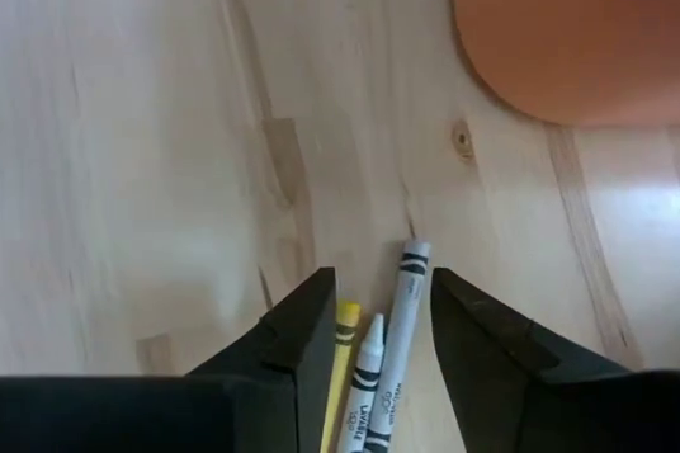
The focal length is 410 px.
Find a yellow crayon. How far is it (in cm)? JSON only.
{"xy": [348, 312], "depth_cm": 13.7}
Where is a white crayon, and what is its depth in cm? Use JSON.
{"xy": [419, 249], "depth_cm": 14.4}
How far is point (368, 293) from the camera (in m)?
0.145
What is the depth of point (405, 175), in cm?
15.2
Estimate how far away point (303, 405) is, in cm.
6.4
